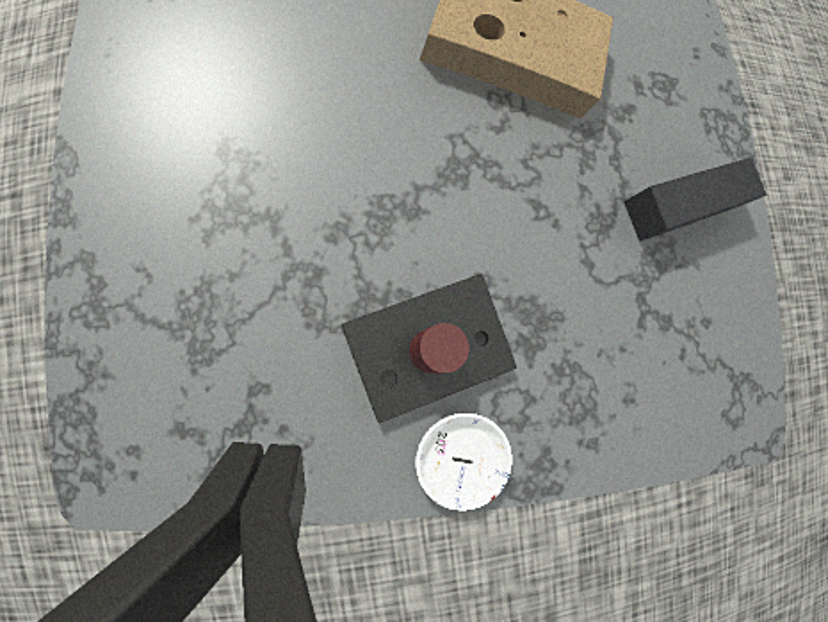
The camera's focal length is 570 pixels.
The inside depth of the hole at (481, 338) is 6 mm.
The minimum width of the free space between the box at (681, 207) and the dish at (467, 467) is 146 mm.
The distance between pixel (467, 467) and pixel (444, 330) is 85 mm.
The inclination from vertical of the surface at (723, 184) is 90 degrees.
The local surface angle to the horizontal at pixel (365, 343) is 0 degrees.
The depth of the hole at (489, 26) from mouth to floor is 20 mm.
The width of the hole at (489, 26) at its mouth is 19 mm.
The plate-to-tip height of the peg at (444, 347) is 33 mm.
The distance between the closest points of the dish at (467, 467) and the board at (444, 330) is 10 mm.
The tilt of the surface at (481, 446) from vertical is 89 degrees.
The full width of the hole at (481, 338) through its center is 8 mm.
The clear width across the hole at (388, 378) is 9 mm.
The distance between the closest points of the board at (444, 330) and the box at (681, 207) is 108 mm.
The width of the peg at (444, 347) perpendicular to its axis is 23 mm.
